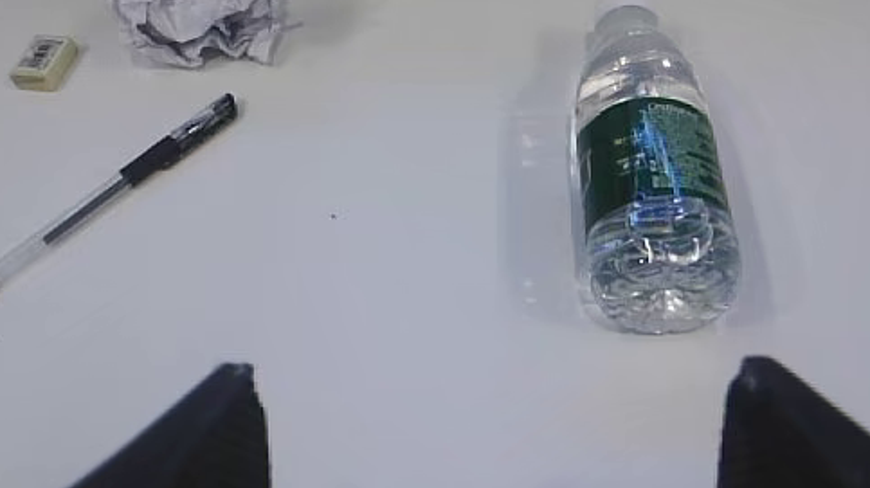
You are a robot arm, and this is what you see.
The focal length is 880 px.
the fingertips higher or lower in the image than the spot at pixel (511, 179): Lower.
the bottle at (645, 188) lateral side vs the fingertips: Right.
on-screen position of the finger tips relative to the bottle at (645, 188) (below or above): Below.
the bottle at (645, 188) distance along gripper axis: 214 millimeters.
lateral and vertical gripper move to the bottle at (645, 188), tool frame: Right by 65 millimeters; down by 65 millimeters.
